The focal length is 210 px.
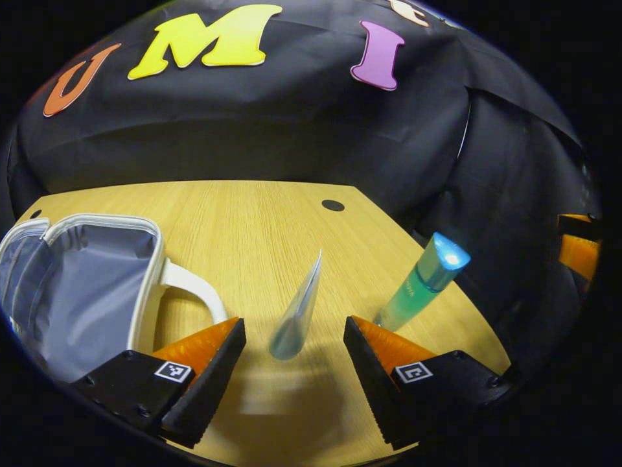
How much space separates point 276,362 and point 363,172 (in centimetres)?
54.4

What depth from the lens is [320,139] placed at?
0.451 m

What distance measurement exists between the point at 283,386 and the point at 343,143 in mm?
545

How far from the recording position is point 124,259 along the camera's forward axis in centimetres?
18.0

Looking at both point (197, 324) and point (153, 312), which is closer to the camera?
point (153, 312)

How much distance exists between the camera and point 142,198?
32.1 centimetres

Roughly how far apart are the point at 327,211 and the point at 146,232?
1.082ft

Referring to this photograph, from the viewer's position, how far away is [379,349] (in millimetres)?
94

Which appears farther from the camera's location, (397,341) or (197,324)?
(197,324)

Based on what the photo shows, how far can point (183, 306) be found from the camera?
0.594 feet

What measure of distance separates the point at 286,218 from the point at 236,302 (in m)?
0.205

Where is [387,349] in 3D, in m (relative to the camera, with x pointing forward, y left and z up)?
(0.093, -0.044, -0.073)

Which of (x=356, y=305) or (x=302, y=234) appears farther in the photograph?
(x=302, y=234)

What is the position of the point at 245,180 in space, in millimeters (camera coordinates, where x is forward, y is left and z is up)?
(473, 159, 148)

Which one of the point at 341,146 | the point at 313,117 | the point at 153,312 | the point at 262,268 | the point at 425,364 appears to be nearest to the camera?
the point at 425,364

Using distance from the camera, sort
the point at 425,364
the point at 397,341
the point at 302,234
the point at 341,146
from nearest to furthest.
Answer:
the point at 425,364 → the point at 397,341 → the point at 302,234 → the point at 341,146

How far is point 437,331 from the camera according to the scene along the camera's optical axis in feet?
0.704

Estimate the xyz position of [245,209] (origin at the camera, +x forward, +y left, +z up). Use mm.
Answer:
(367, 121, 52)

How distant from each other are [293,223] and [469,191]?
573 millimetres

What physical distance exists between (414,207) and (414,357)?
0.671 metres

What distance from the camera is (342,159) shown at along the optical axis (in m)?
0.505

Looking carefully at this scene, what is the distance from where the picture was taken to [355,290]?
0.848ft

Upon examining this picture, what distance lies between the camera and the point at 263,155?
0.440 metres
